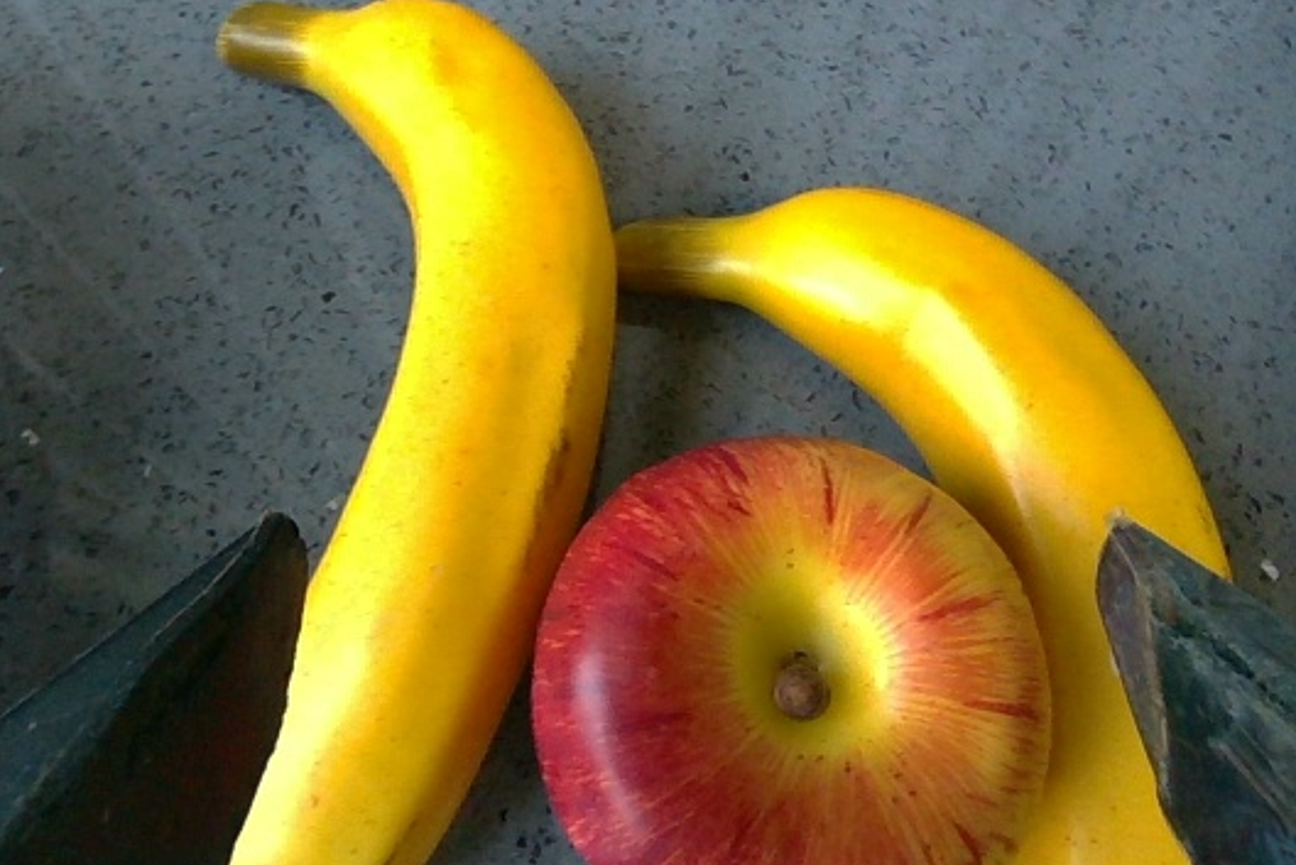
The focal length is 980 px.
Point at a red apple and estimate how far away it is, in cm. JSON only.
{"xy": [794, 679], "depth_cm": 12.3}
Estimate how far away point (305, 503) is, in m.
0.196
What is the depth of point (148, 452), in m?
0.199
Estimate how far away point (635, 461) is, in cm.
20.1
